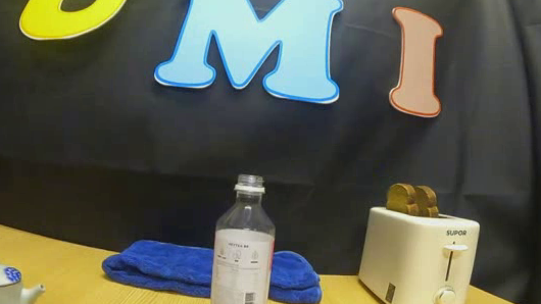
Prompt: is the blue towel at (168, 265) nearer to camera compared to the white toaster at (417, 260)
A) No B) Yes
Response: A)

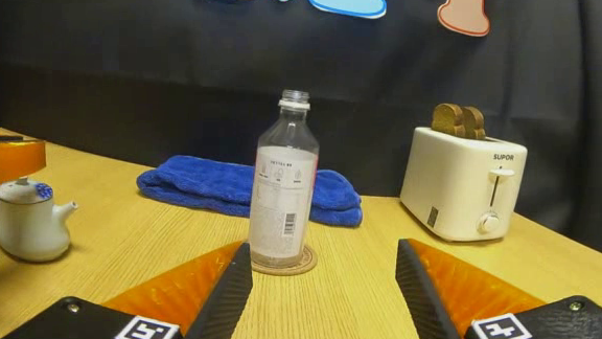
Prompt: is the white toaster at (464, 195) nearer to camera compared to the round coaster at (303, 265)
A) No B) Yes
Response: A)

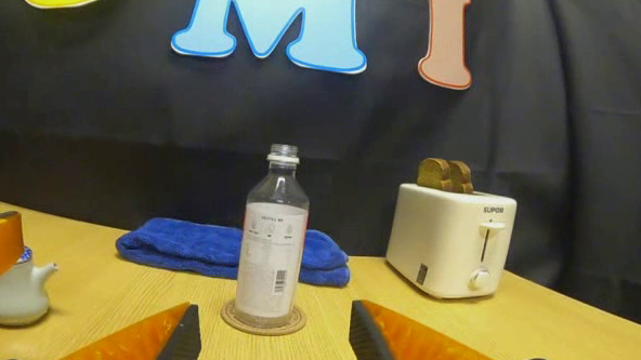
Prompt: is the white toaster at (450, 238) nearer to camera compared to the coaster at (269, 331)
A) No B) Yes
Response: A)

